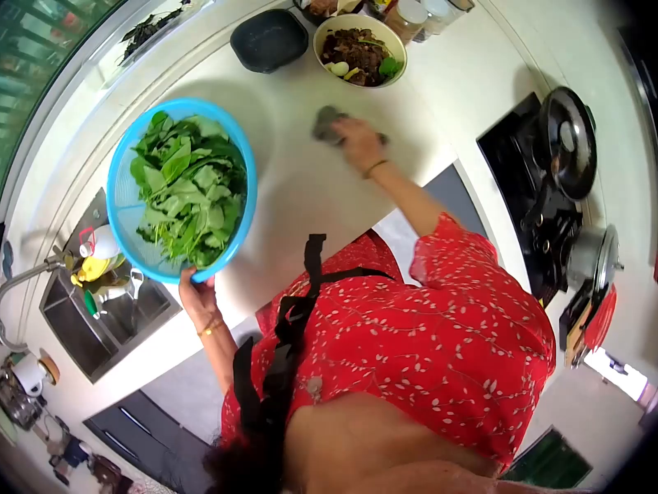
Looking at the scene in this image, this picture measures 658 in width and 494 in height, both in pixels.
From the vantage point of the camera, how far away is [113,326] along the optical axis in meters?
0.689

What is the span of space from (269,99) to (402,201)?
359 mm

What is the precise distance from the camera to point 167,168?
371 mm

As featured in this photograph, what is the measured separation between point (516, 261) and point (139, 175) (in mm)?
1010

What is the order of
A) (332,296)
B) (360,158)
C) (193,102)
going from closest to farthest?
(332,296) → (193,102) → (360,158)

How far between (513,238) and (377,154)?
19.95 inches

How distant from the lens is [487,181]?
1.920 feet

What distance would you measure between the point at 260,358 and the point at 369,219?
0.410 m

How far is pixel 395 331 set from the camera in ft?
0.554

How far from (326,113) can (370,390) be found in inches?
20.18

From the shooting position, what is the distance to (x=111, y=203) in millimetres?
368

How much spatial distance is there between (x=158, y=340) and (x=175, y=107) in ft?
1.968

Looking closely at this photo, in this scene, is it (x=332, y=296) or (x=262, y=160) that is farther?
(x=262, y=160)

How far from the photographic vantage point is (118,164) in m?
0.356

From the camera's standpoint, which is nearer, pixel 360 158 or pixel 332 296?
pixel 332 296

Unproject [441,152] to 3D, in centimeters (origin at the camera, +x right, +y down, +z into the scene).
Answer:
(28.9, -23.4, 56.7)

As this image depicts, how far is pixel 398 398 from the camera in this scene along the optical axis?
0.133 meters

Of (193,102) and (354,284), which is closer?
(354,284)

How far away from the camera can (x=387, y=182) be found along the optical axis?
433mm

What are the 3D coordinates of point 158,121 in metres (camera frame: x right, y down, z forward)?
(-0.317, -0.232, 0.350)

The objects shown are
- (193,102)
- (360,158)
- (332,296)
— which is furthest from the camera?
(360,158)

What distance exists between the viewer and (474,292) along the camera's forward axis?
162 millimetres

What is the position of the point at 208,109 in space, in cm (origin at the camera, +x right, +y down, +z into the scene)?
(-21.1, -24.1, 36.1)
